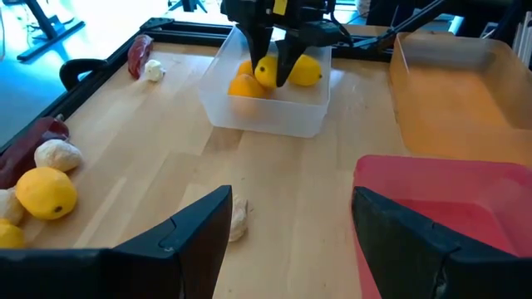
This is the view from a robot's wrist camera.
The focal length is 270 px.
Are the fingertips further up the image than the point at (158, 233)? Yes.
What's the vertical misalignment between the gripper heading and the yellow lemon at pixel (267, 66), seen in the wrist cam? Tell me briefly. That's 4.0 cm up, gripper frame.
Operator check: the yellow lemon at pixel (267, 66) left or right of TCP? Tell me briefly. left
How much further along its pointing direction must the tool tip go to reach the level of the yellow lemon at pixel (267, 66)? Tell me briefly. Estimated 31.8 cm.
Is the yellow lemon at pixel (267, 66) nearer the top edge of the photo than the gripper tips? Yes.
